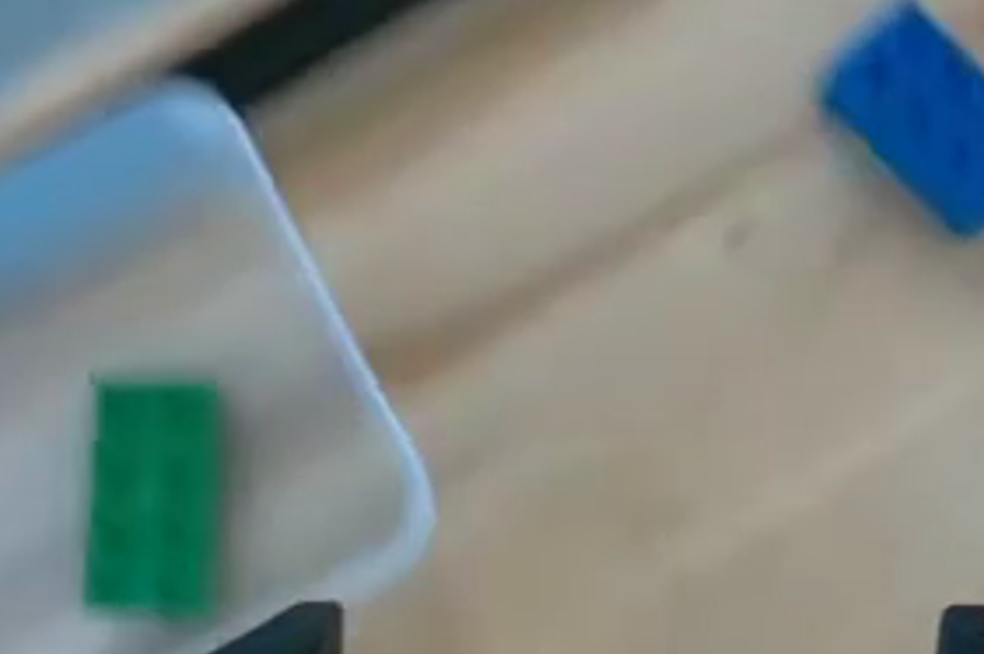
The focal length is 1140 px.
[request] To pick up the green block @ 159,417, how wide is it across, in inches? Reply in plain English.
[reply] About 1.3 inches across.
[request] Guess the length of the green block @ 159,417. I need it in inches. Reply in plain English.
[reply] Roughly 2.4 inches at its longest.
